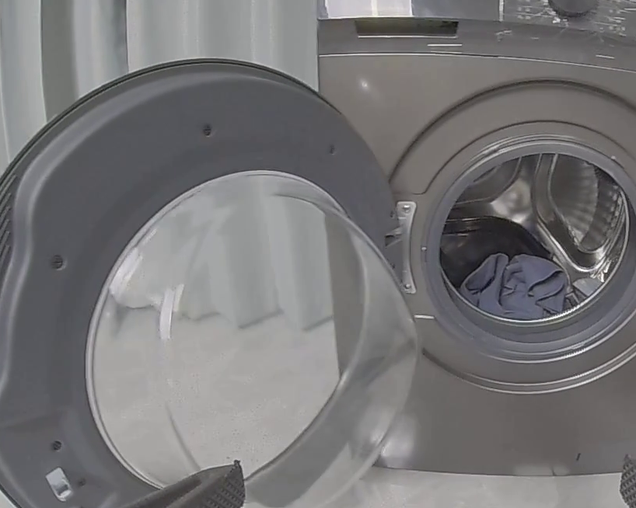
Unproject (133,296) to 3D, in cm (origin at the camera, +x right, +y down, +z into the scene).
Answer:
(-12.2, 2.7, 26.5)

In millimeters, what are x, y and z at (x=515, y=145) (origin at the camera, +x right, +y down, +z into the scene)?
(231, -134, 437)

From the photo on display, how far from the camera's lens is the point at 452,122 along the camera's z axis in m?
0.457

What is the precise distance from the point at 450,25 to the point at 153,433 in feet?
1.621

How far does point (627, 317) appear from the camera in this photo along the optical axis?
0.465m

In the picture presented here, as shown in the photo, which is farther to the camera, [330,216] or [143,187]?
[330,216]

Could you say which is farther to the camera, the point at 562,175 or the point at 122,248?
the point at 562,175

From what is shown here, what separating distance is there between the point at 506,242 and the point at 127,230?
0.716 meters

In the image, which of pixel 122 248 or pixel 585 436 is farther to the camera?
pixel 585 436

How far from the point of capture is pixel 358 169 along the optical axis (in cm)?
40.6

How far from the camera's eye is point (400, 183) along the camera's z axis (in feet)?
1.663

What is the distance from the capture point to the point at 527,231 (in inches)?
29.25

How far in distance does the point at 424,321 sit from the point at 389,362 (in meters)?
0.183

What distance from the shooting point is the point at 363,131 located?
1.607 feet

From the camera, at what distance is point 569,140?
1.360ft

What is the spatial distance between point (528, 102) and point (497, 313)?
0.358 metres

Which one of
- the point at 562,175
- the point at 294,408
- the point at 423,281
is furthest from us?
the point at 562,175

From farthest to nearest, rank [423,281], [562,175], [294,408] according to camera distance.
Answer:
[562,175], [423,281], [294,408]

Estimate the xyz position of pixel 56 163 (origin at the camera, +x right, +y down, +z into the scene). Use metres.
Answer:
(-0.154, -0.051, 0.222)

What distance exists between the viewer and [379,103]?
0.470 m

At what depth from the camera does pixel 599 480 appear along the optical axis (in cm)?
58.1

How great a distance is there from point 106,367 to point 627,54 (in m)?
0.583

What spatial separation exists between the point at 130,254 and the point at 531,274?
63.4 centimetres
